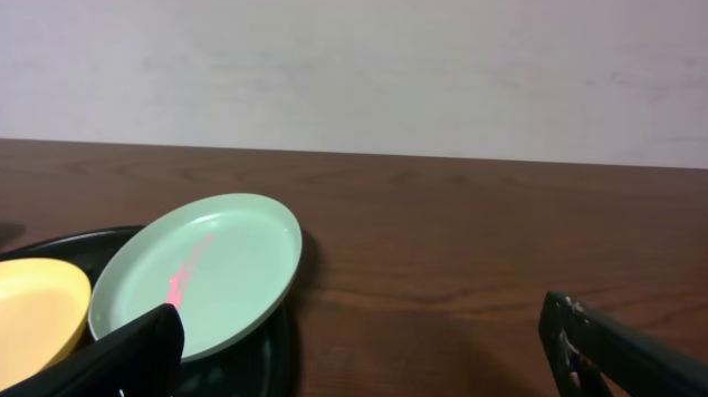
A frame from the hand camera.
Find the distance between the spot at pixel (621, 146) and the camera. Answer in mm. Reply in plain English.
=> The camera is separated from the spot at pixel (621, 146) by 575 mm.
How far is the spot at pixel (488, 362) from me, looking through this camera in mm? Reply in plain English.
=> In camera coordinates, the spot at pixel (488, 362) has a depth of 281 mm.
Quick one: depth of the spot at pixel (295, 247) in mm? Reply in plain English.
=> The depth of the spot at pixel (295, 247) is 332 mm.
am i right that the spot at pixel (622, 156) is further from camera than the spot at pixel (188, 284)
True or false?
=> true
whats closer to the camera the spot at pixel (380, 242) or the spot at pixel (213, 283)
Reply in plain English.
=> From the camera's viewpoint, the closer of the spot at pixel (380, 242) and the spot at pixel (213, 283) is the spot at pixel (213, 283).
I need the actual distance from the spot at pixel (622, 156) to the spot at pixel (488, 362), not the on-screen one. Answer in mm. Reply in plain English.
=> A string stretched from the spot at pixel (622, 156) to the spot at pixel (488, 362) would measure 488 mm.
